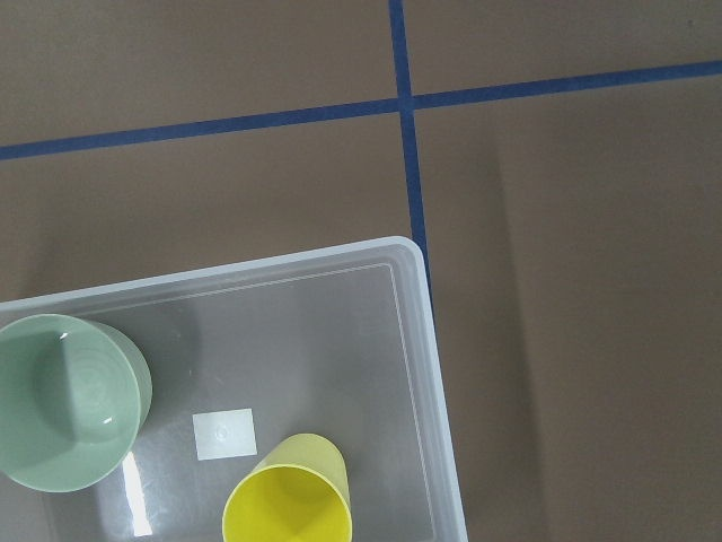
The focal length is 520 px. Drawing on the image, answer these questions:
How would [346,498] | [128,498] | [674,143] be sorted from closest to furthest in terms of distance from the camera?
[346,498], [674,143], [128,498]

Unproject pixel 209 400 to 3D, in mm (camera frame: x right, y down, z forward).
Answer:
(-113, 93, 389)

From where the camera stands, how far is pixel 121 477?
39.3 cm

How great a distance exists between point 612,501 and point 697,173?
0.244 m

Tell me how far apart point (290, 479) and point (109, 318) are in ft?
0.585

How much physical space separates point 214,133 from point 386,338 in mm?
193

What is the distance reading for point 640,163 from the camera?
1.216 ft

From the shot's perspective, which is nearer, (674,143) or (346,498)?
(346,498)

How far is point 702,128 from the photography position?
1.207 feet

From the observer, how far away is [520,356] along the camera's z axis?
0.380m

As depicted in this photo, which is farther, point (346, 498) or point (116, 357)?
point (116, 357)

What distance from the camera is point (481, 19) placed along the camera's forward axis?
0.370m

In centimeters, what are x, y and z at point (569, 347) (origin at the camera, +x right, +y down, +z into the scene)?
(15.0, 5.3, 37.9)

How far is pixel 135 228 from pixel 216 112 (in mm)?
103

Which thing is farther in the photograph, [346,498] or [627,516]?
[627,516]

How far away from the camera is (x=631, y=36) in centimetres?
36.6

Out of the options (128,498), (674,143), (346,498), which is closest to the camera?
(346,498)

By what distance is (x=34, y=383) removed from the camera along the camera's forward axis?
390 mm

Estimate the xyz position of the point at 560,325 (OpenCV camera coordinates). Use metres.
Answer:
(0.143, 0.037, 0.378)

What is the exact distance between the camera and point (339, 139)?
1.238 ft

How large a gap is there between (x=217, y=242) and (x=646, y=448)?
0.347 meters

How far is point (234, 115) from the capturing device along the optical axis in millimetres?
379

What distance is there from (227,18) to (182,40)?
3.6cm
